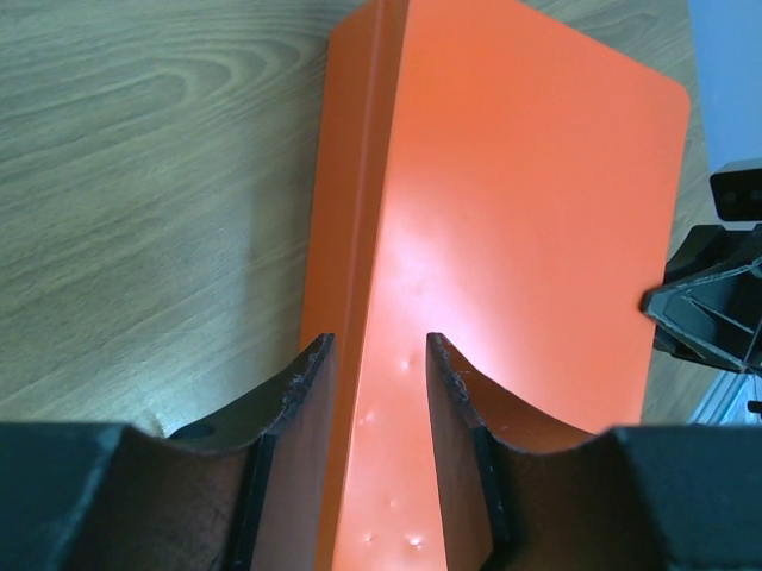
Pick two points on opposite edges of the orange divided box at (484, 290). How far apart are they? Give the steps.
True span ≈ 19.2 cm
Opposite edges: (308, 273), (637, 306)
Span in pixels = √((637 - 308)² + (306 - 273)²) = 331 px
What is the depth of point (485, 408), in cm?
8.7
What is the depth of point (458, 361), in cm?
11.8
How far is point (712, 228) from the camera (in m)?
0.331
